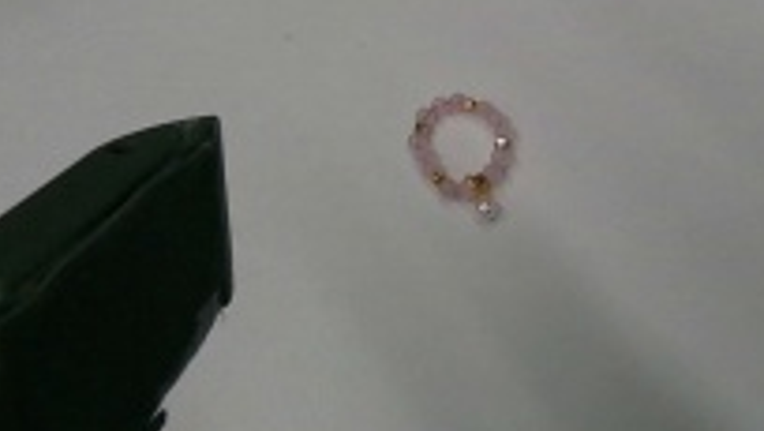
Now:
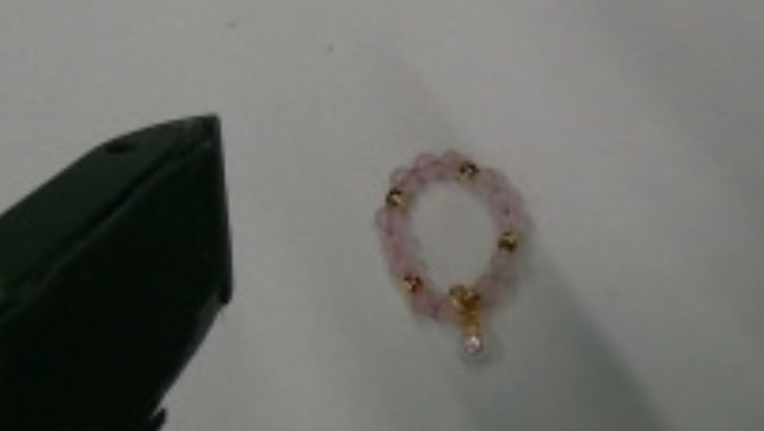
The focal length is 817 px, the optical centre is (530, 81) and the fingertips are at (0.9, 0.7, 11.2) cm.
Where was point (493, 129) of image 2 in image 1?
[486, 77]
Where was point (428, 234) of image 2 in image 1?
[445, 148]
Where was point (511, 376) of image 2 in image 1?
[511, 234]
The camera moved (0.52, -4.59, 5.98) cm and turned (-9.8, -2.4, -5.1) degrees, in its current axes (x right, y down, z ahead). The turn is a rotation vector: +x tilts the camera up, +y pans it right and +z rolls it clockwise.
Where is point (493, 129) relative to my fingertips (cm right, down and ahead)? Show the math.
In image 1: (486, 77)
Lens distortion: small
With the camera's turn undone = (486, 77) rotated by (9.8, 2.4, 5.1) degrees = (527, -66)
Shift in y = -66 - 129 = -195 px
Pixels from centre = -66 - 81 = -147 px
Depth = (focal length * move down - pixels from centre * move ahead) / shift = (817 * (-4.59) - (-147) * 5.98) / (-195) = (-3750.03 - (-879.06)) / (-195) = -2870.97 / (-195) = 14.7 cm
Right of the camera = (x - centre x) * depth / focal length = (493 - 530) * 14.7 / 817 = -0.7 cm
Down from the camera = (y - centre y) * depth / focal length = (129 - 81) * 14.7 / 817 = 0.9 cm
From the fingertips = (right, down, depth) - fingertips = (-0.7, 0.9, 14.7) - (0.9, 0.7, 11.2) = (-1.6, 0.2, 3.5) cm
If I closed now, would that point be between the fingertips? no
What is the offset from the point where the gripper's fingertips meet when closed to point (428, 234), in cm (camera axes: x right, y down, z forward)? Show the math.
In image 1: (445, 148)
Lens distortion: small
With the camera's turn undone = (445, 148) rotated by (9.8, 2.4, 5.1) degrees = (480, 2)
Shift in y = 2 - 234 = -232 px
Pixels from centre = 2 - 81 = -79 px
Depth = (focal length * move down - pixels from centre * move ahead) / shift = (817 * (-4.59) - (-79) * 5.98) / (-232) = (-3750.03 - (-472.42)) / (-232) = -3277.61 / (-232) = 14.1 cm
Right of the camera = (x - centre x) * depth / focal length = (428 - 530) * 14.1 / 817 = -1.8 cm
Down from the camera = (y - centre y) * depth / focal length = (234 - 81) * 14.1 / 817 = 2.6 cm
From the fingertips = (right, down, depth) - fingertips = (-1.8, 2.6, 14.1) - (0.9, 0.7, 11.2) = (-2.7, 1.9, 2.9) cm
If I closed now, would that point be between the fingertips? no
